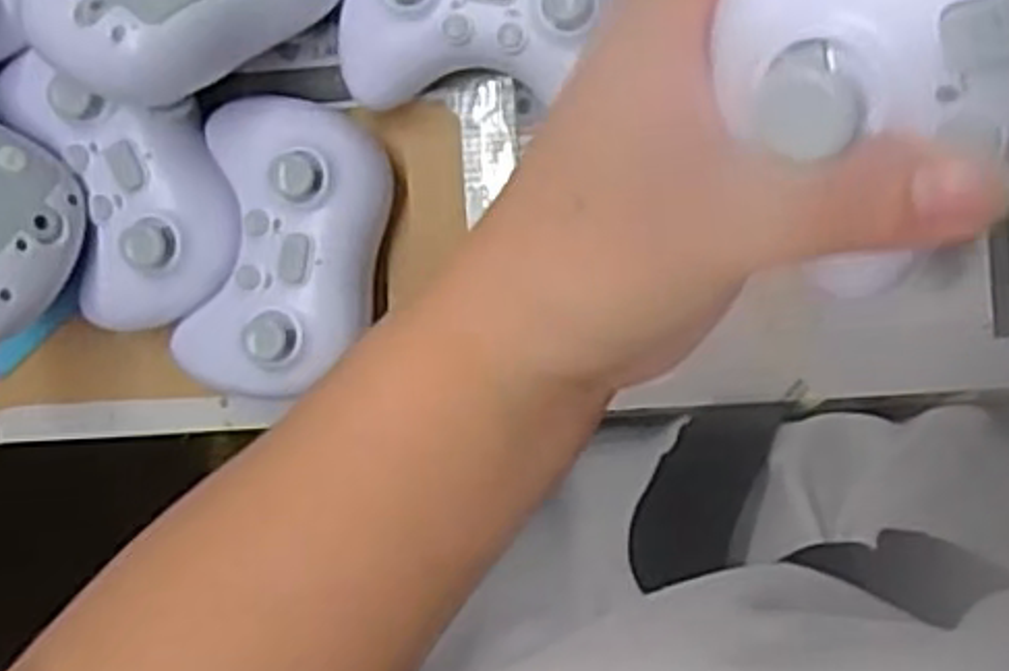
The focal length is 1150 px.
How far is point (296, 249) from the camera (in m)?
0.405
